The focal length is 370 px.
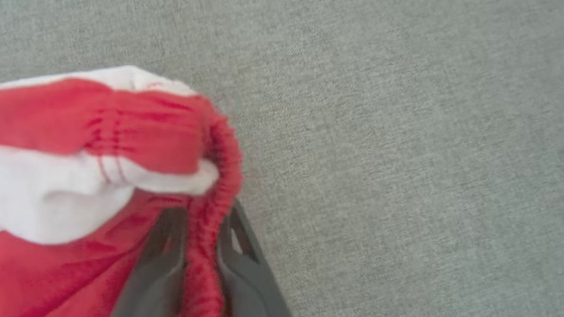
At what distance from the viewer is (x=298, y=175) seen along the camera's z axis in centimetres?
15.9

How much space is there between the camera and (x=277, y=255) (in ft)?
0.49

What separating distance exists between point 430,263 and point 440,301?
16 mm

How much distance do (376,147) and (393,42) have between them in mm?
52

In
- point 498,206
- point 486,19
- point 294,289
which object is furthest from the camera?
point 486,19

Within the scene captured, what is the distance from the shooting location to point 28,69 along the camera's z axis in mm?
154

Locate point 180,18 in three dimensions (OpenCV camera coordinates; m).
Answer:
(-0.047, -0.065, 0.172)

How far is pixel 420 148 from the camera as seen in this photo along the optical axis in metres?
0.17

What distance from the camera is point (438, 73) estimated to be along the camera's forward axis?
7.23 inches

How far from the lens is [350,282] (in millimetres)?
151

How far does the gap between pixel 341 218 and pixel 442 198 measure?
4.4 centimetres

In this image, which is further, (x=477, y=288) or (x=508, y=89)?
(x=508, y=89)

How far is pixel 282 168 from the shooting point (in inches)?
6.23

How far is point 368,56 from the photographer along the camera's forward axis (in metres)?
0.18

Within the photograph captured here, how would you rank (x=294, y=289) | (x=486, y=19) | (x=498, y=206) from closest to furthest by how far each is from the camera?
(x=294, y=289) < (x=498, y=206) < (x=486, y=19)

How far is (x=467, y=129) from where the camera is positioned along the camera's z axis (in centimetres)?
17.9

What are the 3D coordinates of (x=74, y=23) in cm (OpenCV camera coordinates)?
(-9.6, -6.4, 16.4)

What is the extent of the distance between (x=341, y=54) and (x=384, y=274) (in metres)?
0.10

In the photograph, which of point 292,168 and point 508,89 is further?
point 508,89

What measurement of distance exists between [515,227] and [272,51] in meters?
0.13

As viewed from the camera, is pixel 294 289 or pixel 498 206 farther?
pixel 498 206

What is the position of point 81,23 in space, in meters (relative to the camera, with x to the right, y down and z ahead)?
(-0.093, -0.064, 0.164)

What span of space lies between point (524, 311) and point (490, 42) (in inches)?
4.74
